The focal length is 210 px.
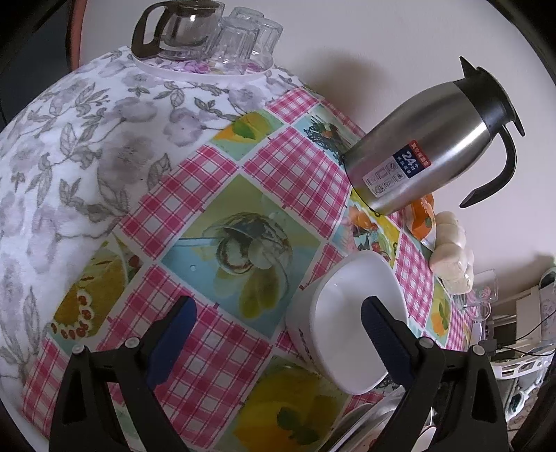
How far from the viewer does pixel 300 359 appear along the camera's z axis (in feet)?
0.576

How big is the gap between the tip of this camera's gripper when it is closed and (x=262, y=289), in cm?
5.4

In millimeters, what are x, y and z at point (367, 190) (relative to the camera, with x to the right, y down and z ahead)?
(127, -68, 274)

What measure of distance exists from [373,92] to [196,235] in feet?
1.351

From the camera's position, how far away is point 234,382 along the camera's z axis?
5.69 inches

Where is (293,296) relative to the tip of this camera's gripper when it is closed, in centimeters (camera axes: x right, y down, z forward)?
(1.6, 1.9, 6.3)

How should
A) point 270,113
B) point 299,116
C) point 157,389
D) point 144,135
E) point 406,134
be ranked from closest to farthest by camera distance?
point 157,389, point 144,135, point 406,134, point 270,113, point 299,116

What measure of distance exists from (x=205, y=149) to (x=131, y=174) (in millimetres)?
81

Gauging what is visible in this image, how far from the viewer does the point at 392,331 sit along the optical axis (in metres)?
0.077

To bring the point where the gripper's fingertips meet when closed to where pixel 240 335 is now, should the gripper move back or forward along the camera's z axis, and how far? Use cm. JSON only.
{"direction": "forward", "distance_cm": 3.1}

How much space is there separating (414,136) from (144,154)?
11.54 inches

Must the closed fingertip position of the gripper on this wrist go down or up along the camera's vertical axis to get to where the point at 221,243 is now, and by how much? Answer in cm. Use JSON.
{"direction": "up", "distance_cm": 3.1}

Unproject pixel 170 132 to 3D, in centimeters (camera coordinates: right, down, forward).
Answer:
(-11.5, -11.5, 18.9)

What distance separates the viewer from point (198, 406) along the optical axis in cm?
12.4

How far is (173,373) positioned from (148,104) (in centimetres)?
28.6

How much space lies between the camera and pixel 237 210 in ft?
0.640

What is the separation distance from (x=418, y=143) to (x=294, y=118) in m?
0.181

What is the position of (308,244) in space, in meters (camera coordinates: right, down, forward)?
(0.032, 0.006, 0.219)

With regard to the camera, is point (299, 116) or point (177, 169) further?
point (299, 116)

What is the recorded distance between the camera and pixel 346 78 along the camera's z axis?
315mm

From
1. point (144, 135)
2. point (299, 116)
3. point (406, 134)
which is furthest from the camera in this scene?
point (299, 116)

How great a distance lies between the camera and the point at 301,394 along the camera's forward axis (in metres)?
0.163

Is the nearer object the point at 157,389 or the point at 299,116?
the point at 157,389

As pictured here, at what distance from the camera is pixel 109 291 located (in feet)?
0.410

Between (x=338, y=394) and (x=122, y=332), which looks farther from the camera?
(x=338, y=394)

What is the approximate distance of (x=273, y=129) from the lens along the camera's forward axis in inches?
9.92

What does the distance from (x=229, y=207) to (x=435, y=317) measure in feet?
1.285
